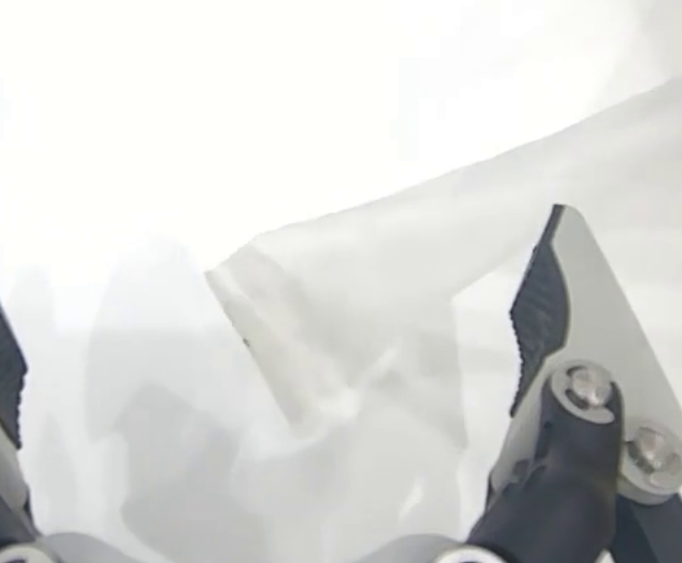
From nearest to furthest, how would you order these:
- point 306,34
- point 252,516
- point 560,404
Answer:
point 560,404 → point 252,516 → point 306,34

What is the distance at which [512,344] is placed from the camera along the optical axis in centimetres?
18.0

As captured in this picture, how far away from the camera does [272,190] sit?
189 mm

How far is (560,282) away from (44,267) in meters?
0.141

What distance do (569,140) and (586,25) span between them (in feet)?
0.151

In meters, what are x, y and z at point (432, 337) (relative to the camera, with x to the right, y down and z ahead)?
(0.025, 0.015, 0.179)

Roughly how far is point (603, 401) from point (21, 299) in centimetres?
15.4

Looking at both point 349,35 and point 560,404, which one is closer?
point 560,404

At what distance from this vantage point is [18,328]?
6.83 inches

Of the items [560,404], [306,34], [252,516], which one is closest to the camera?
[560,404]

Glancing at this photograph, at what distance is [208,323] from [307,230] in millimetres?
40

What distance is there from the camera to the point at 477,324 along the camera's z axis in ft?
0.594

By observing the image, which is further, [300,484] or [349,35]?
[349,35]

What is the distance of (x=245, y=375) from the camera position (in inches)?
6.85

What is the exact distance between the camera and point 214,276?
181mm

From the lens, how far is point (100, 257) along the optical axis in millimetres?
181

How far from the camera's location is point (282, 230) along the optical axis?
0.610 ft

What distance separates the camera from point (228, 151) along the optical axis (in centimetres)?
19.2

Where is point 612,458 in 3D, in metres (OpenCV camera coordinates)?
(0.035, 0.023, 0.090)

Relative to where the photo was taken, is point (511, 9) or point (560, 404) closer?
point (560, 404)

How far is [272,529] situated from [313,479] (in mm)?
16

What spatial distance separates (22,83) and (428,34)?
14.2 centimetres

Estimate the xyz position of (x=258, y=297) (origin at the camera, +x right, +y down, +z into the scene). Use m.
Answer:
(-0.023, 0.005, 0.180)
